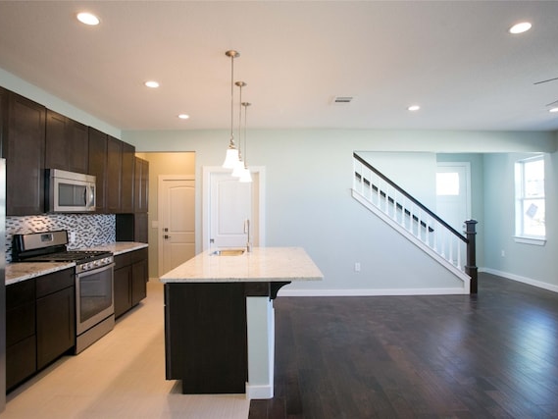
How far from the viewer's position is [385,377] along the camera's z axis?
8.54 ft

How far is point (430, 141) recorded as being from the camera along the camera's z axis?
5.15 metres

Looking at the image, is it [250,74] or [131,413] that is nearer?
[131,413]

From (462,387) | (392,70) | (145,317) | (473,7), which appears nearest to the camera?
(473,7)

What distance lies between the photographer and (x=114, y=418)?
7.06ft

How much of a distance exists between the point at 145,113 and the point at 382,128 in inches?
133

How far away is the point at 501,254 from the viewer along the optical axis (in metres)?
6.42

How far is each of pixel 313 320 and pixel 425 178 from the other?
3892 mm

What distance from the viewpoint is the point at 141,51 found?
104 inches

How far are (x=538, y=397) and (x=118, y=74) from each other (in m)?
4.23

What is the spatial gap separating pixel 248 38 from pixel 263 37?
108 millimetres

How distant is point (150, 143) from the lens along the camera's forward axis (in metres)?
5.17

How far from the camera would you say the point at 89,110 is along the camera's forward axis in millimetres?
4206

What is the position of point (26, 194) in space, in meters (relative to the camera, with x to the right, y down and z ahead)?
(-2.13, -0.13, 2.89)

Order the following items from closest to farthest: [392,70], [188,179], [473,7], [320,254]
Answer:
1. [473,7]
2. [392,70]
3. [320,254]
4. [188,179]

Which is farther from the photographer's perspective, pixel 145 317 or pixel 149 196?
pixel 149 196

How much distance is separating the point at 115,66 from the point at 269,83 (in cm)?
137

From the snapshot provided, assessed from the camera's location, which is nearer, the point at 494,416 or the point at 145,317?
the point at 494,416

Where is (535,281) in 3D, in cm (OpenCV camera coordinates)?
(441, 123, 560)

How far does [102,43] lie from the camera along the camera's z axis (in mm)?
2527

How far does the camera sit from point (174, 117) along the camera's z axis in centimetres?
447

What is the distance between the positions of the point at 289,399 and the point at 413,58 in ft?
9.17

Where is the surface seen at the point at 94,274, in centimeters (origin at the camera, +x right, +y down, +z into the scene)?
(-181, 64, 334)
